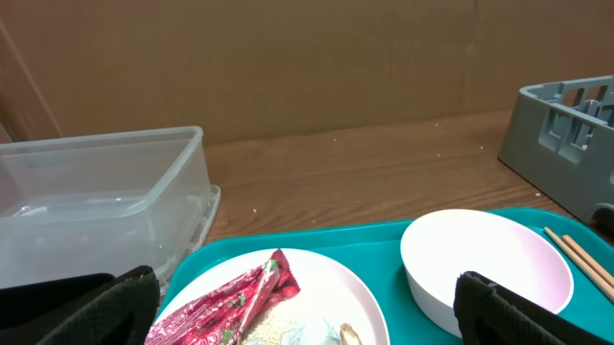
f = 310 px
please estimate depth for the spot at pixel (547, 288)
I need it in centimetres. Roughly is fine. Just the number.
23

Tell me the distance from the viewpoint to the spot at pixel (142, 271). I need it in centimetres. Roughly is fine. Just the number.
9

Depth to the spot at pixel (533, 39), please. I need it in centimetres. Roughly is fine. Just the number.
55

